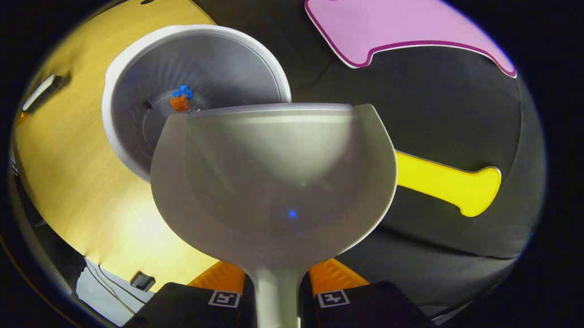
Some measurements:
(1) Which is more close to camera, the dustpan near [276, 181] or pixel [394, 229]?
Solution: dustpan near [276, 181]
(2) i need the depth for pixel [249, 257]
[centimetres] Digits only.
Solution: 11.0
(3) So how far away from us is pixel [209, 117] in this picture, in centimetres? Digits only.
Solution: 16.4
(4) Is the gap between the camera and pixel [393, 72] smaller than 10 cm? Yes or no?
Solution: No
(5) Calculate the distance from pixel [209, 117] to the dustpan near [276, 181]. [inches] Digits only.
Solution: 4.0
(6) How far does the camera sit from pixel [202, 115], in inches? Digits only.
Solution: 6.5
